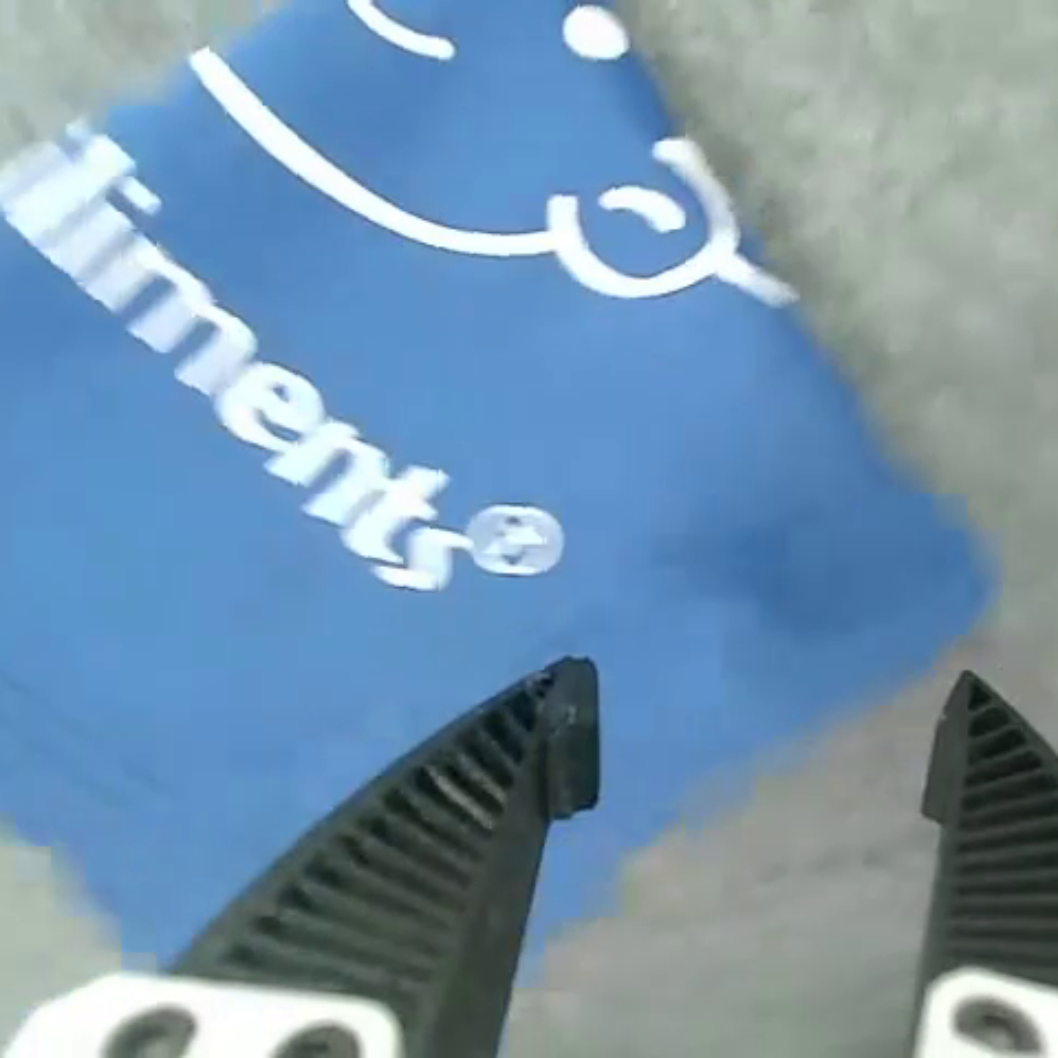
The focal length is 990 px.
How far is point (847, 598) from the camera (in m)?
0.203
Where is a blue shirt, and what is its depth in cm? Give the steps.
Location: (389, 441)
Edge pixels: (95, 121), (611, 882)
Size in the image = √((611 - 95)² + (882 - 121)²) = 919 px
Physical size ≈ 17.2 cm
Depth = focal length · physical size / size in the image = 990 · 17.2 / 919 = 18.5 cm
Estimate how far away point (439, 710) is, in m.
0.197
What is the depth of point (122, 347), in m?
0.176
